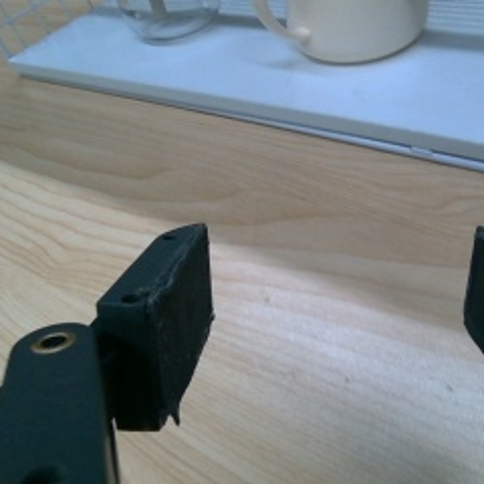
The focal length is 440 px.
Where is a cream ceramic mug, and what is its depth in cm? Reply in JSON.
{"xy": [343, 31], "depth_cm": 23.6}
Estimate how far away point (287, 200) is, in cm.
21.2
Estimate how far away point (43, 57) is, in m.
0.334
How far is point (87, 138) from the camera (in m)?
0.277
